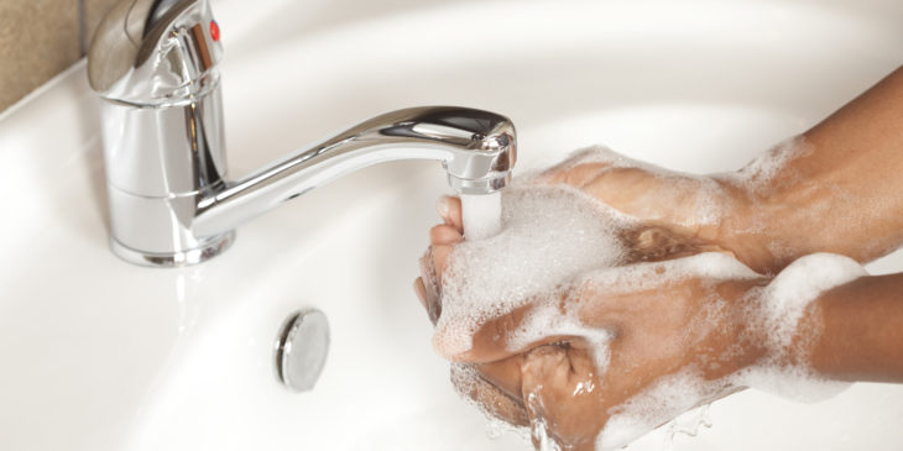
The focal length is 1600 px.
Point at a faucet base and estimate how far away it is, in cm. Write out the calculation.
Position in the image: (175, 257)
Edges: (113, 252), (231, 244)
Span in pixels = sqrt((231 - 113)^2 + (252 - 244)^2) = 118 px
Actual span: about 4.9 cm
Depth = focal length * actual span / span in pixels = 1600 * 4.9 / 118 = 66.4 cm
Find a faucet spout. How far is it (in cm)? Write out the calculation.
Position in the image: (368, 146)
Edges: (199, 200), (513, 129)
Span in pixels = sqrt((513 - 199)^2 + (200 - 129)^2) = 322 px
Actual span: about 11.9 cm
Depth = focal length * actual span / span in pixels = 1600 * 11.9 / 322 = 59.1 cm
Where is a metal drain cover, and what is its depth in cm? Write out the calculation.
Position in the image: (302, 349)
Edges: (293, 391), (311, 309)
Span in pixels = sqrt((311 - 293)^2 + (391 - 309)^2) = 84 px
Actual span: about 3.6 cm
Depth = focal length * actual span / span in pixels = 1600 * 3.6 / 84 = 68.6 cm
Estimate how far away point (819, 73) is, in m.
0.810
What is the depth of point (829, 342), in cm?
60.0
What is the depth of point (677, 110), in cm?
79.7
